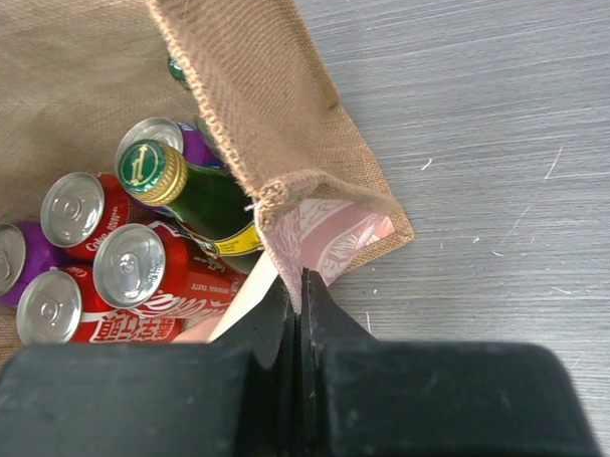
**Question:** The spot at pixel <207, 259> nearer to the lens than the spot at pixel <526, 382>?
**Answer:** No

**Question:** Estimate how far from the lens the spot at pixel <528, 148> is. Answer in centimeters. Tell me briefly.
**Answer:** It's about 30.0 centimeters away.

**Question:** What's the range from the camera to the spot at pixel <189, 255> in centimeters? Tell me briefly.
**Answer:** About 25.3 centimeters from the camera.

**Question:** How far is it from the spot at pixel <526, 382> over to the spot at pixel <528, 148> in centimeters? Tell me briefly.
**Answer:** They're about 31.6 centimeters apart.

